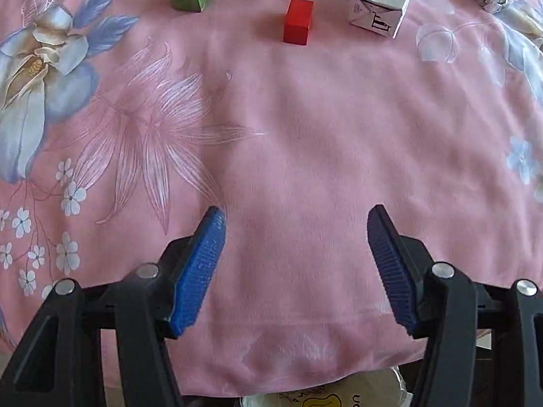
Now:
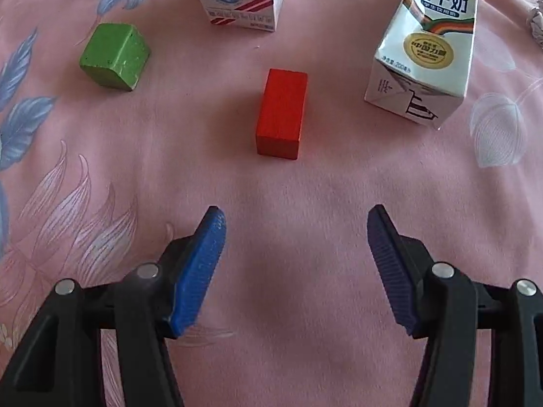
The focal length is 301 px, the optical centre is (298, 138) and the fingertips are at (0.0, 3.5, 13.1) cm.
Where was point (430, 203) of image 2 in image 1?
[388, 73]
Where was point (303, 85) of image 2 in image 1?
[311, 7]
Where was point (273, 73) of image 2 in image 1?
[293, 0]
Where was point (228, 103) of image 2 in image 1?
[265, 17]
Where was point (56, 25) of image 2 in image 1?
out of view
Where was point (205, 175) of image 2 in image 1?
[251, 51]
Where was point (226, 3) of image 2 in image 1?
out of view
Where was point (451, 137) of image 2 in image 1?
[403, 44]
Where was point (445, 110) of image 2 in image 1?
[393, 21]
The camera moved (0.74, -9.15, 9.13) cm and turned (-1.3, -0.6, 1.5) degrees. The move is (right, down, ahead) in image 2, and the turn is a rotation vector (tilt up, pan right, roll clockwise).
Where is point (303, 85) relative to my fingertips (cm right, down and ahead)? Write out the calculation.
Match in image 1: (311, 7)
Lens distortion: too large to triangulate
Estimated depth: about 14.1 cm
Right of the camera = (x - centre x) * depth / focal length = (303 - 298) * 14.1 / 301 = 0.2 cm
Down from the camera = (y - centre y) * depth / focal length = (85 - 138) * 14.1 / 301 = -2.5 cm
From the fingertips = (right, down, depth) - fingertips = (0.2, -2.5, 14.1) - (0.0, 3.5, 13.1) = (0.2, -6.0, 1.0) cm
Between the fingers? no
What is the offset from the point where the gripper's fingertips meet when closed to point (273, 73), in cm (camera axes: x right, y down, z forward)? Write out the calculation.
Match in image 1: (293, 0)
Lens distortion: too large to triangulate
Estimated depth: about 14.3 cm
Right of the camera = (x - centre x) * depth / focal length = (273 - 298) * 14.3 / 301 = -1.2 cm
Down from the camera = (y - centre y) * depth / focal length = (73 - 138) * 14.3 / 301 = -3.1 cm
From the fingertips = (right, down, depth) - fingertips = (-1.2, -3.1, 14.3) - (0.0, 3.5, 13.1) = (-1.2, -6.6, 1.2) cm
Between the fingers? no
